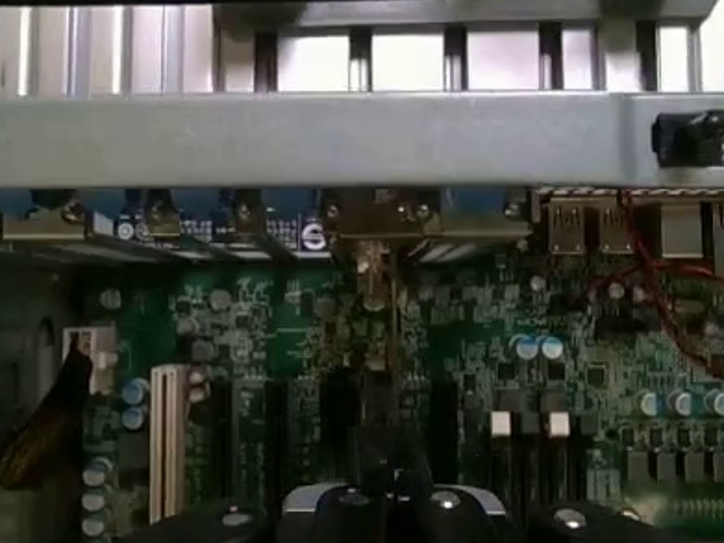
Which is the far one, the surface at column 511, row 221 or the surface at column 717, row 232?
surface at column 717, row 232
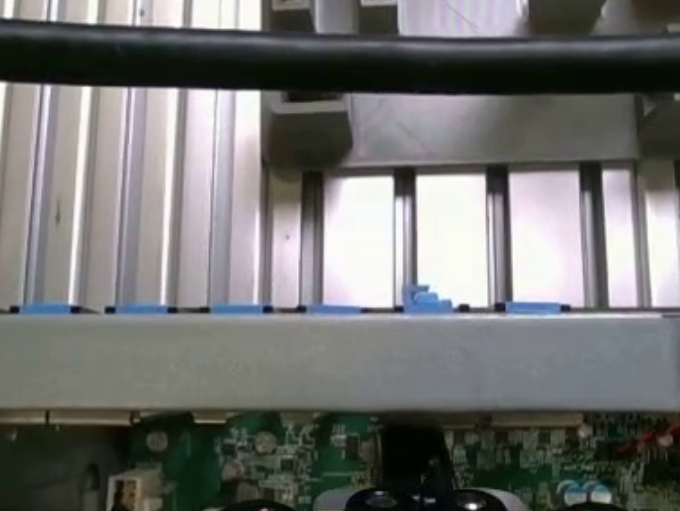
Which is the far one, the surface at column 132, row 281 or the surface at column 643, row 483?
surface at column 132, row 281
